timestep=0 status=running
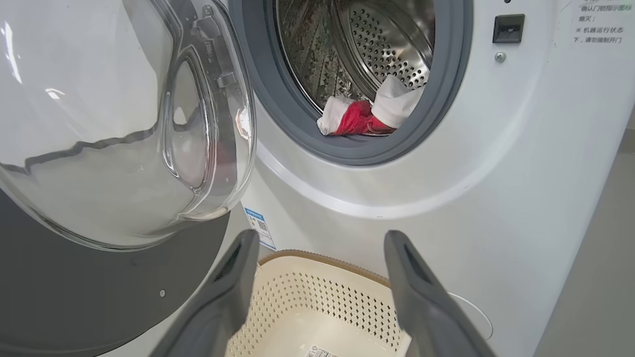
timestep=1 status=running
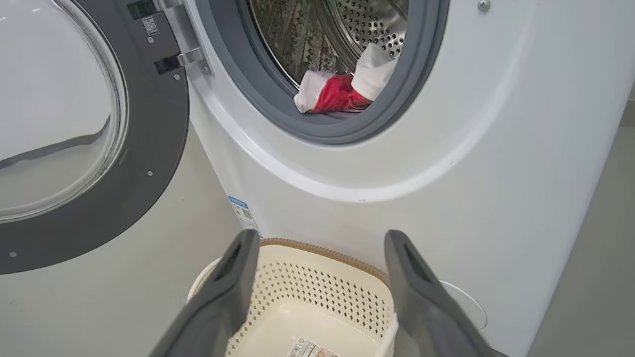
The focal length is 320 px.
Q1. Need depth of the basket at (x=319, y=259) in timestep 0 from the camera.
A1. 544 mm

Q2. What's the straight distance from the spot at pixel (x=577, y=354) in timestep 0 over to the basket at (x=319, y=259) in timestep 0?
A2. 414 mm

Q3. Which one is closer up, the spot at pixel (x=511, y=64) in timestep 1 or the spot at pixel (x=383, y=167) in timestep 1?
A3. The spot at pixel (x=511, y=64) in timestep 1

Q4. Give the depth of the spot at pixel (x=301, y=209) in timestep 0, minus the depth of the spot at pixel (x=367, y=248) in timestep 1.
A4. 100 mm

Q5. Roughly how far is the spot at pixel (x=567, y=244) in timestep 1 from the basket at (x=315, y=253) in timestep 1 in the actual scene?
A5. 324 mm

